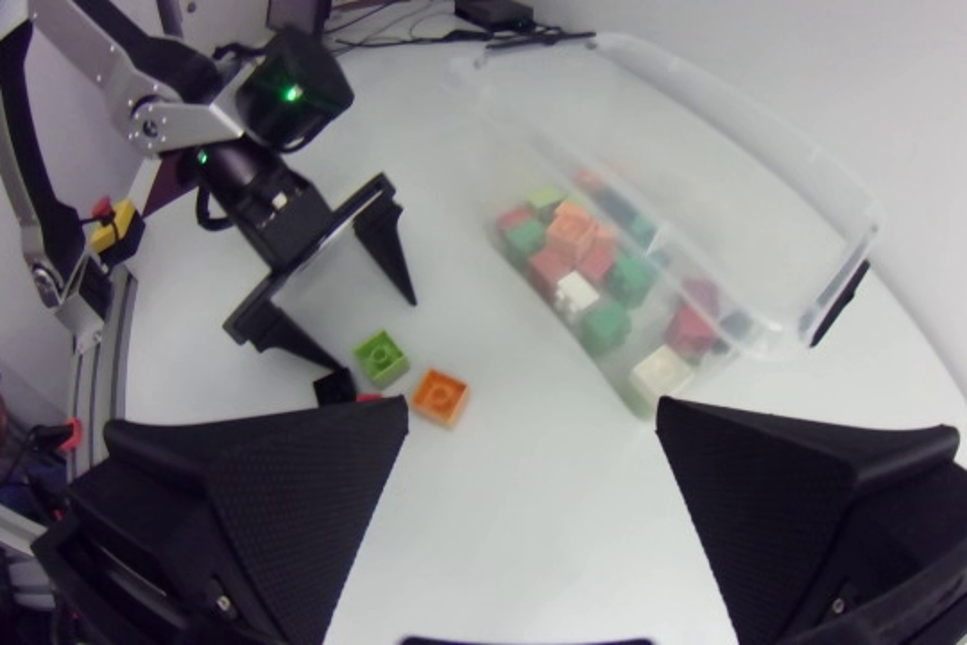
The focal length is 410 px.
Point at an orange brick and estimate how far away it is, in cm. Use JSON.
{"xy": [441, 393], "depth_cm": 27.9}
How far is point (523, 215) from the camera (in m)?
0.29
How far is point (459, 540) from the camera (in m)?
0.23
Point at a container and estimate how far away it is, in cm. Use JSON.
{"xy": [697, 189], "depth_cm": 32.3}
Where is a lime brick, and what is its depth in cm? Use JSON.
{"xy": [382, 355], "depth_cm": 29.3}
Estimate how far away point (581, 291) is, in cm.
27.7
